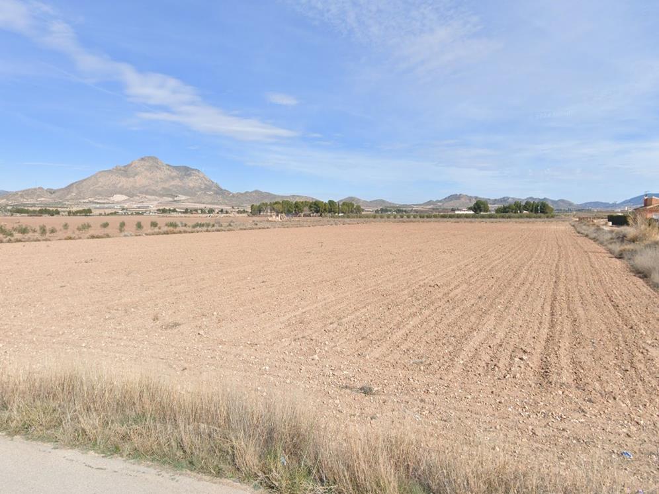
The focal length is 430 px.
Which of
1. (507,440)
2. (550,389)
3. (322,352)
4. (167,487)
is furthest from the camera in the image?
(322,352)

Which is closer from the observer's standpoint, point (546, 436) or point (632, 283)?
point (546, 436)

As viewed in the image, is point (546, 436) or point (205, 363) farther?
point (205, 363)

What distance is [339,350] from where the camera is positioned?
825 cm

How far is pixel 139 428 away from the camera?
4.11 meters

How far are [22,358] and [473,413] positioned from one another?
7440mm

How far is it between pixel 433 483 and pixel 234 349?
18.2ft

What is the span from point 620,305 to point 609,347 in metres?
4.71

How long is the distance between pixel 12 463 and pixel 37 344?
578 cm

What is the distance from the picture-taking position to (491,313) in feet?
36.6

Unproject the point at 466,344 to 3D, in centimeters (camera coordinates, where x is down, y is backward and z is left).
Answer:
(193, -854, -270)

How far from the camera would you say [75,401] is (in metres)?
4.69

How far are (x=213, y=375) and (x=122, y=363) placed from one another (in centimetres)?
166

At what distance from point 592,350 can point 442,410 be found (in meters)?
4.38

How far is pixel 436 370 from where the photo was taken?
7.16 metres

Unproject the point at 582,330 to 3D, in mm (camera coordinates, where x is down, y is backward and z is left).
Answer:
(1845, -9570, -5602)

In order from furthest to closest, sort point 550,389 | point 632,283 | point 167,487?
point 632,283
point 550,389
point 167,487

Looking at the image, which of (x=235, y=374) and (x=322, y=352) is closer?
(x=235, y=374)

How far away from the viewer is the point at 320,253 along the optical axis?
28.9 m

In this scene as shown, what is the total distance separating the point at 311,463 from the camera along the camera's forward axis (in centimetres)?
363

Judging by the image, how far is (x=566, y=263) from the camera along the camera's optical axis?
22859 millimetres

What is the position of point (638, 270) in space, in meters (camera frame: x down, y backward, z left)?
(1.04, -19.48, -13.94)

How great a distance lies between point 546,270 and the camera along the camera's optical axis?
19938 millimetres
